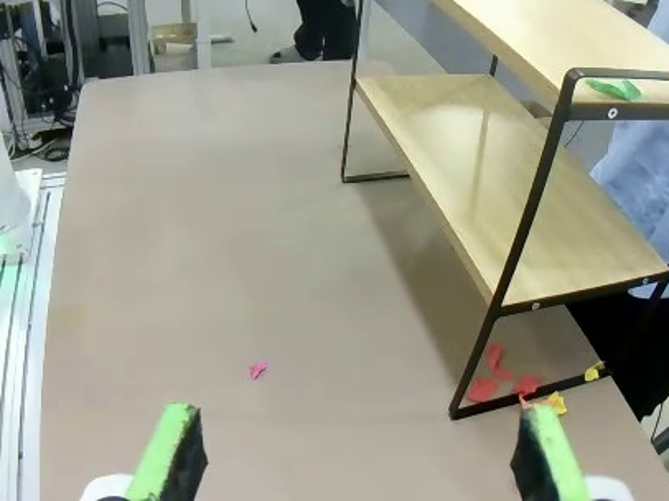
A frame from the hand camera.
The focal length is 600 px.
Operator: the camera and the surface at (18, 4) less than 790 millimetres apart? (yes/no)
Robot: no
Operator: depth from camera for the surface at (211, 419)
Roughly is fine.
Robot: 54 centimetres
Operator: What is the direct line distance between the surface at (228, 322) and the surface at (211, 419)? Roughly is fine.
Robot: 12 centimetres
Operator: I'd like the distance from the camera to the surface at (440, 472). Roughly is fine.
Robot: 52 centimetres
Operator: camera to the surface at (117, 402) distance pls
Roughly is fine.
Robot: 54 centimetres
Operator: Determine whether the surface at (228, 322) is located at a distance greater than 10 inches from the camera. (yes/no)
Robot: yes
